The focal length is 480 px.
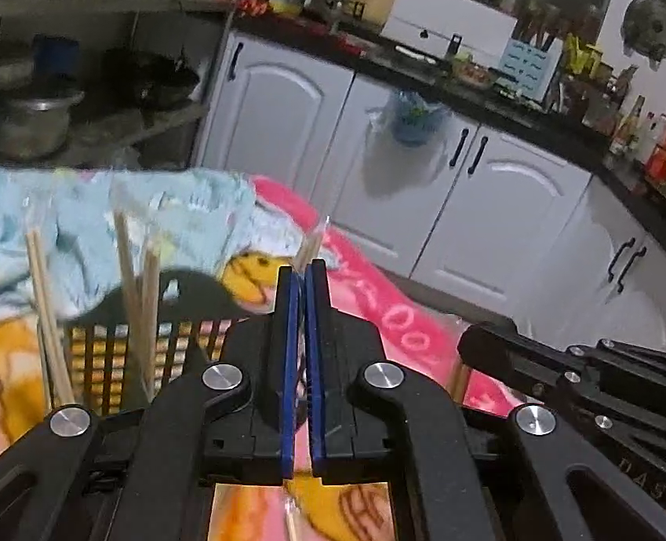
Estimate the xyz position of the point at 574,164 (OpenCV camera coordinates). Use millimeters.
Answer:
(763, -295, 1359)

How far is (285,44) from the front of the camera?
1.368 meters

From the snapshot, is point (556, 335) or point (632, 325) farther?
point (556, 335)

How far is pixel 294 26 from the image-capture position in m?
1.336

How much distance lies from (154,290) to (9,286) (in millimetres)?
228

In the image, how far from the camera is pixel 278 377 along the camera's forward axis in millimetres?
87

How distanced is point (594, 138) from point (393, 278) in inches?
37.67

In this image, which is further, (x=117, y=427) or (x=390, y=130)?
(x=390, y=130)

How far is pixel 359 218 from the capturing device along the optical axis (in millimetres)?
1605

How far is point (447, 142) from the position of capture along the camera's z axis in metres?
1.414

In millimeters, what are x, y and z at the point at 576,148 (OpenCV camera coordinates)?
(765, -343, 1339)

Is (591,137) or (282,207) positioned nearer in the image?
(282,207)

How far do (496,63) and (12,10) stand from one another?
67.89 inches

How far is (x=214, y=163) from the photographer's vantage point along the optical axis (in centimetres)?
161.7

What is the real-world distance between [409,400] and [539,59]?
6.567 feet

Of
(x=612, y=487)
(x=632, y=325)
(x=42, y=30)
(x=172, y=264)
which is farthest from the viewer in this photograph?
(x=42, y=30)

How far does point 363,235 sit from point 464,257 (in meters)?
0.349

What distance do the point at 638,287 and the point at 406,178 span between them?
80.0 centimetres

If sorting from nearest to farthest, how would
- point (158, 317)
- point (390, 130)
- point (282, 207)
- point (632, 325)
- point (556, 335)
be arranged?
point (158, 317), point (282, 207), point (632, 325), point (556, 335), point (390, 130)

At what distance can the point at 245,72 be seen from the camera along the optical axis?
4.712ft

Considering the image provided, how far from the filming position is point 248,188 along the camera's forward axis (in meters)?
0.746

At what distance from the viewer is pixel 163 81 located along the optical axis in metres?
1.260

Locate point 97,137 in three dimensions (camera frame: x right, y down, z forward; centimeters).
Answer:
(-56.8, -30.5, 103.7)
